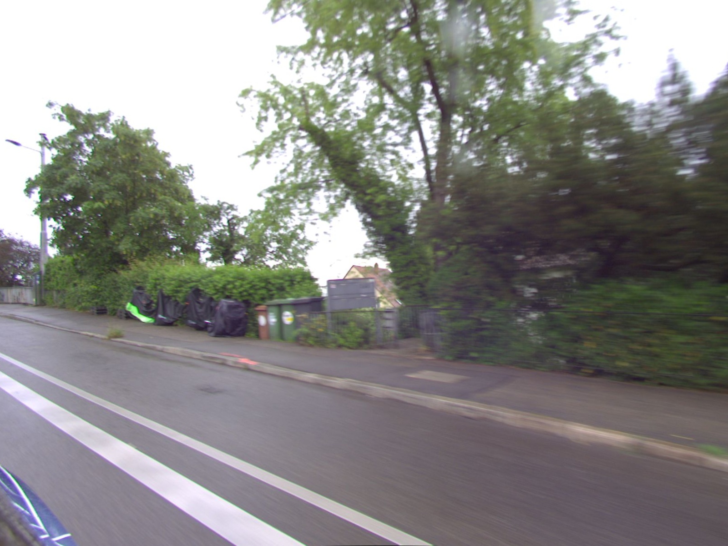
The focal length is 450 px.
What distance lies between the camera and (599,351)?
6.27m

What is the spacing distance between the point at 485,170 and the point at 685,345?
3641 millimetres

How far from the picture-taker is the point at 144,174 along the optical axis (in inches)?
730

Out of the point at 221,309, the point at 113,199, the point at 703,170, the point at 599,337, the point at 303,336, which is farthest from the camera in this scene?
the point at 113,199

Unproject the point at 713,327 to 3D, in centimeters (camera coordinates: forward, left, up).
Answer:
(546, -435, -67)

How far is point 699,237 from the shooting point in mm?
6318

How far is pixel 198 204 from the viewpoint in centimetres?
2082

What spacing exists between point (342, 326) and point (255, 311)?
288 centimetres

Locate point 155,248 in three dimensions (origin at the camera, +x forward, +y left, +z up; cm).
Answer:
(1901, 851, 99)

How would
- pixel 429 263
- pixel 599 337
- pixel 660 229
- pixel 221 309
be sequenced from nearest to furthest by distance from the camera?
pixel 660 229 < pixel 599 337 < pixel 221 309 < pixel 429 263

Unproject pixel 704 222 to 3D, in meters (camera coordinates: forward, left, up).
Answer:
(5.36, -4.16, 0.59)

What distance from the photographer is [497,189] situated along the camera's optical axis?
6.14 meters

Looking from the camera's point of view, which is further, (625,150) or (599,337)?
(599,337)

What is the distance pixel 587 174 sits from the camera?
235 inches

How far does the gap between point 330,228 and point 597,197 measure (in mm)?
10262

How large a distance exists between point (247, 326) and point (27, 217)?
14017 millimetres

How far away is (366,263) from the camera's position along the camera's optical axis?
13287mm

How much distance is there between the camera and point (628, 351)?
6079mm

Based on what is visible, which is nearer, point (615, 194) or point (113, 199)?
point (615, 194)

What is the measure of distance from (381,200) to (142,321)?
29.0ft

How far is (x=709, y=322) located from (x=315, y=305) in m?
7.38

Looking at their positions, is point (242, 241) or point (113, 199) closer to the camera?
point (113, 199)

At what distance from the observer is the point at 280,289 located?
12.4 meters
